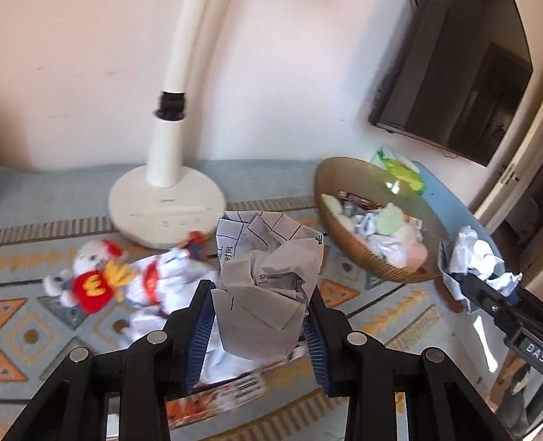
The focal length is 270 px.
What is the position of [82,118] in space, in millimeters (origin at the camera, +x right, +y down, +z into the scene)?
(-262, -143, 285)

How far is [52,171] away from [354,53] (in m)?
0.551

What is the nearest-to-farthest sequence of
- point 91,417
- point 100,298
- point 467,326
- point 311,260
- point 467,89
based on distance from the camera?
point 91,417, point 311,260, point 100,298, point 467,326, point 467,89

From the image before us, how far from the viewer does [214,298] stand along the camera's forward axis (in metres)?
0.083

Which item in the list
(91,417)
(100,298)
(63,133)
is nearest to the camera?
(91,417)

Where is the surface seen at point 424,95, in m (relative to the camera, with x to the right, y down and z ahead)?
(0.295, -0.235, 0.409)

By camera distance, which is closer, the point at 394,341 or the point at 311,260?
the point at 311,260

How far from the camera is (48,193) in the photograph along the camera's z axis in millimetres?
279

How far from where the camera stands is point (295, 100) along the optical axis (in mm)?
437

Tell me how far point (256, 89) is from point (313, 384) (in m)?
0.410

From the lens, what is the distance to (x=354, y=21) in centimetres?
35.4

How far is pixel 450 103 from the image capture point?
464mm

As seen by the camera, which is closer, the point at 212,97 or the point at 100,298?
the point at 100,298

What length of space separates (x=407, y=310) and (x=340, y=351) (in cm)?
34.6

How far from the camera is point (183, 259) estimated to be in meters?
0.188

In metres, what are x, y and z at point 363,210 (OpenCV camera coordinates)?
(0.163, -0.017, 0.457)

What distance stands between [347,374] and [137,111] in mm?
389

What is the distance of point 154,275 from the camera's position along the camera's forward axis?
0.204 meters

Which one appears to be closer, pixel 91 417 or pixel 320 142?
pixel 91 417

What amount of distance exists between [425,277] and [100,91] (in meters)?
0.495

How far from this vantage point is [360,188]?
49.2 centimetres

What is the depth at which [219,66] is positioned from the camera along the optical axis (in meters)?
0.335

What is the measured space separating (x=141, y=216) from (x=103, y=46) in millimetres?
229
